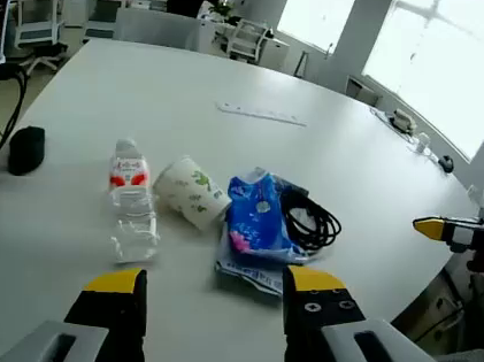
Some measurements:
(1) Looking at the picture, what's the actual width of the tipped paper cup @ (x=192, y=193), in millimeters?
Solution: roughly 56 millimeters
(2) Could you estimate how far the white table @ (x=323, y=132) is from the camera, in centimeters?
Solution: Roughly 70.7 centimeters from the viewpoint.
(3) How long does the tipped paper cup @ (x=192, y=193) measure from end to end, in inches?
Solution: Probably 3.3 inches.
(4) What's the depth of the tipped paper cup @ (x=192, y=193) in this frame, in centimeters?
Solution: 27.1 centimeters from the camera.
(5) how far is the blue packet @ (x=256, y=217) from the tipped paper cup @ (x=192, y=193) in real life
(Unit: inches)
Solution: approx 3.9 inches
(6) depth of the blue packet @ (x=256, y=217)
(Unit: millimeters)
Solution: That's 313 millimeters.
